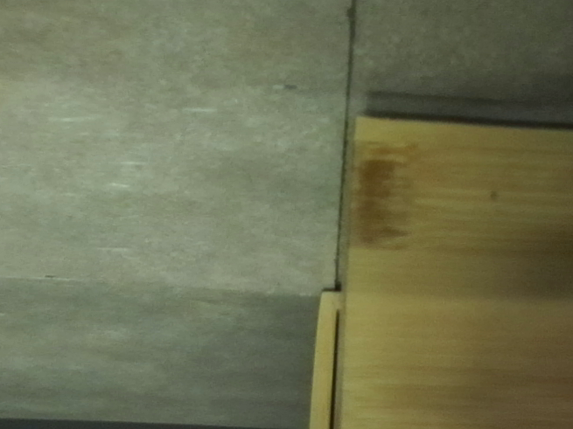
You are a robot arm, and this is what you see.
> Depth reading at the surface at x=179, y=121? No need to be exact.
About 212 mm.
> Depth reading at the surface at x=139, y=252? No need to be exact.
About 301 mm.
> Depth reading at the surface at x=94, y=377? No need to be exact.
About 487 mm.
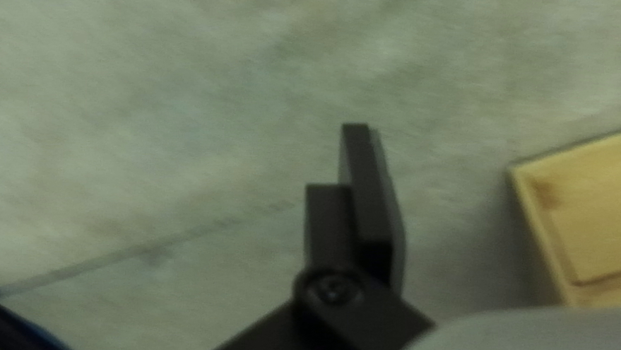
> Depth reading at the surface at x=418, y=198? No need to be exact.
About 431 mm.
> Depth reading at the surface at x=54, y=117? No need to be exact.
About 333 mm.
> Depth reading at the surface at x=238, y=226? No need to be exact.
About 423 mm.
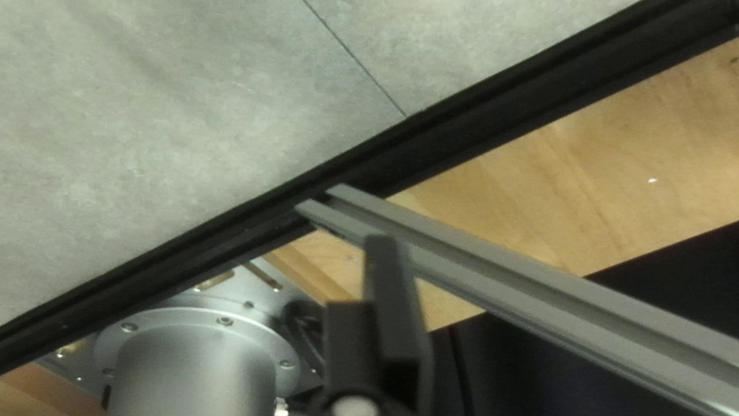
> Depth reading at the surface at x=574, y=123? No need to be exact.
About 369 mm.
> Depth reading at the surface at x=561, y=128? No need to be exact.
About 371 mm.
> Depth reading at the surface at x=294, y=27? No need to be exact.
About 321 mm.
